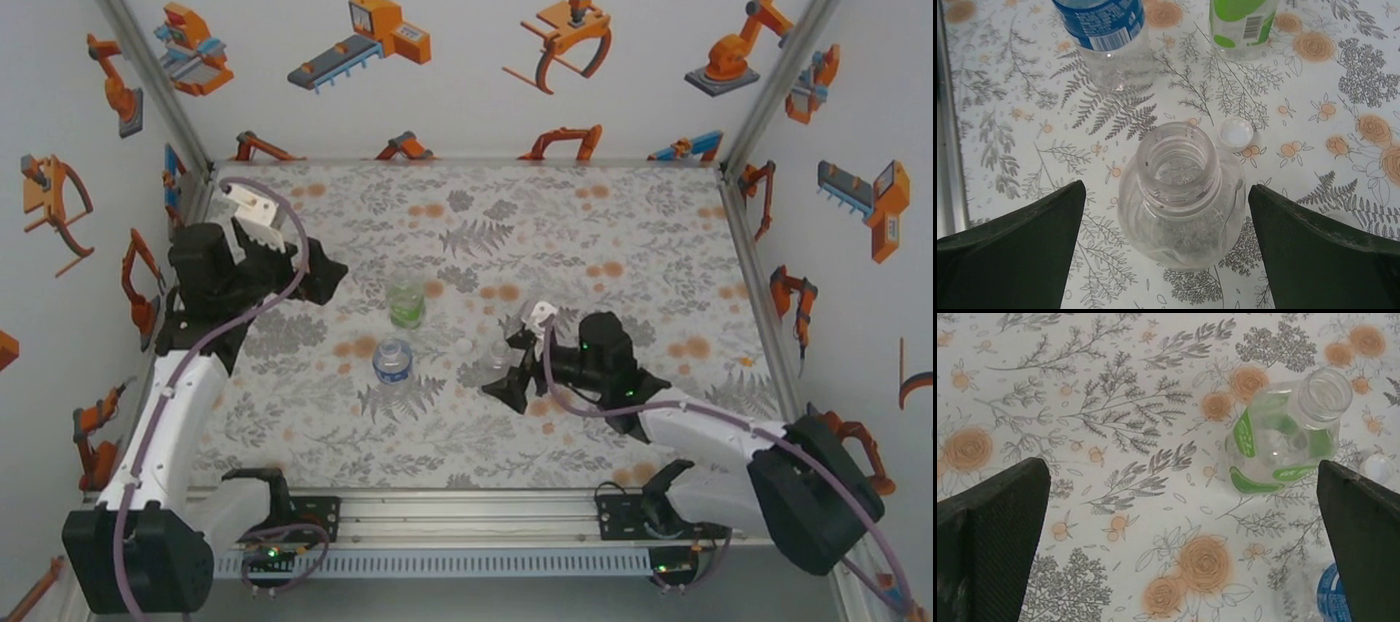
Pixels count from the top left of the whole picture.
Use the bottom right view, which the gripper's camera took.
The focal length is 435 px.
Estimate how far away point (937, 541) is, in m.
0.09
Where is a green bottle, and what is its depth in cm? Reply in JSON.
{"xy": [1288, 441], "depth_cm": 27.7}
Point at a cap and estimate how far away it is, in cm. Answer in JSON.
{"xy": [1376, 468], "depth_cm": 40.2}
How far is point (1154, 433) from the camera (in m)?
0.39
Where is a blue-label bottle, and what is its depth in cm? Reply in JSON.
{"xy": [1335, 618], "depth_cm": 26.6}
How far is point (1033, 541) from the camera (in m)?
0.14
